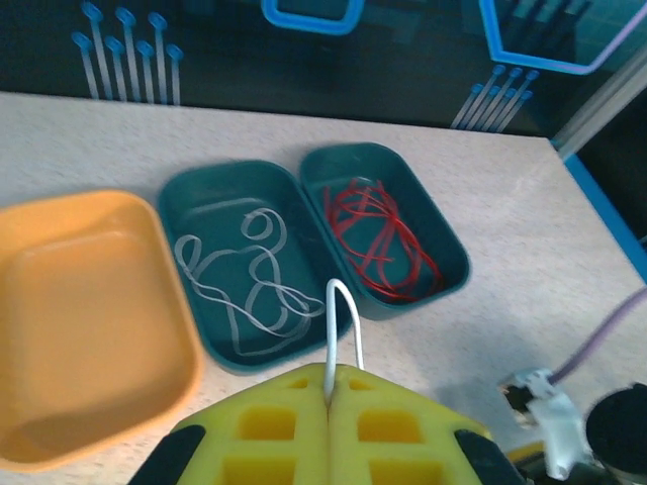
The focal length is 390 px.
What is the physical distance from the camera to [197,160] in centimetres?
54.7

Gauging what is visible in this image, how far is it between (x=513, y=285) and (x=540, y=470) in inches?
12.59

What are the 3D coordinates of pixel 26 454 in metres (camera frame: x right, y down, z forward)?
(-0.229, 0.164, 0.302)

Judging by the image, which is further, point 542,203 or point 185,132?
point 542,203

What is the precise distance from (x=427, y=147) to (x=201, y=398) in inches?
21.39

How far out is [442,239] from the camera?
516 millimetres

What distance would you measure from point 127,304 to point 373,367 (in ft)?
0.90

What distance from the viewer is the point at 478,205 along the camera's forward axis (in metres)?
0.65

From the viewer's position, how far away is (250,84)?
59.5cm

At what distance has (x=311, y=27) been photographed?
1.778 feet

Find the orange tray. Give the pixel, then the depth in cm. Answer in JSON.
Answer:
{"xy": [81, 303], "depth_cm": 39.8}

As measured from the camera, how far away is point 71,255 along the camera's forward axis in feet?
1.38

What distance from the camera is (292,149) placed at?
0.61m

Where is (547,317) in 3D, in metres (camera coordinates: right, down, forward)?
(0.317, 0.107, 0.552)

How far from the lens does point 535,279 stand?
0.59m

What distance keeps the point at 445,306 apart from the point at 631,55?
0.59m

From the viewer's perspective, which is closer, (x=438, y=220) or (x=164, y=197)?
(x=164, y=197)

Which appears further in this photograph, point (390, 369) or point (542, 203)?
point (542, 203)

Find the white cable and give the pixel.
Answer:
(249, 305)

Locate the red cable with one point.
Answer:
(379, 243)
